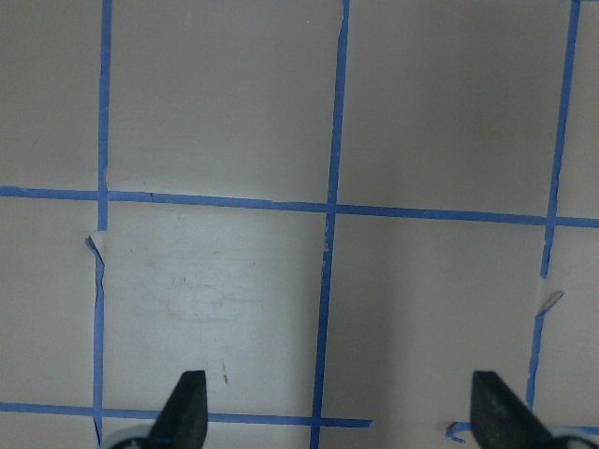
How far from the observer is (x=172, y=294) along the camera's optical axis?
469mm

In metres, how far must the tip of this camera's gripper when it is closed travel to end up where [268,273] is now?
0.313

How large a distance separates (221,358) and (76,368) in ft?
0.518

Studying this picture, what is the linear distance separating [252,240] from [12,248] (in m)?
0.253

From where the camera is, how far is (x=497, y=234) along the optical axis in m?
0.474

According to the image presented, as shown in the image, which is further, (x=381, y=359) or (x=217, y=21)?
(x=381, y=359)

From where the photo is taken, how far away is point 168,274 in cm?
46.7

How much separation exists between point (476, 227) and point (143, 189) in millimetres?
360

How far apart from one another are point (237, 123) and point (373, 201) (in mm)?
166

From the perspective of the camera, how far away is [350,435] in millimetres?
489

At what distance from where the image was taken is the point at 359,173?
0.463m

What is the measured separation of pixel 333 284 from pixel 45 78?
1.212 ft

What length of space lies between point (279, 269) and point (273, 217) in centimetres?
5.7

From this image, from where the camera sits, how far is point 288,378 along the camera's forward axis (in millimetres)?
481

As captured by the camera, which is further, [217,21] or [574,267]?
[574,267]

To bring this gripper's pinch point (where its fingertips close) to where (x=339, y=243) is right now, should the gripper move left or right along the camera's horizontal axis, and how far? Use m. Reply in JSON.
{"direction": "right", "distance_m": 0.028}

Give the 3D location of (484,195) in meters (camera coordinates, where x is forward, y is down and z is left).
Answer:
(0.469, -0.034, -0.197)

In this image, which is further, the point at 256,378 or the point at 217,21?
the point at 256,378

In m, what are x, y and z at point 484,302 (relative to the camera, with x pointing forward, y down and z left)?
(0.480, 0.084, -0.202)

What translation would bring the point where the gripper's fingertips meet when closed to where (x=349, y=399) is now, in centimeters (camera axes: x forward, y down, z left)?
(32.5, 13.7, -4.1)

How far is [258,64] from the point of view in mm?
449

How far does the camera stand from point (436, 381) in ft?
1.595

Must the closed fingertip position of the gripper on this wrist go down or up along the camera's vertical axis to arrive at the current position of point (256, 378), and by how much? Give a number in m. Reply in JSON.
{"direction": "down", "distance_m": 0.111}

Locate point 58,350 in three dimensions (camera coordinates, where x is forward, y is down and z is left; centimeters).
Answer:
(47.0, 13.5, 26.4)

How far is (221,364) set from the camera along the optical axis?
477 mm
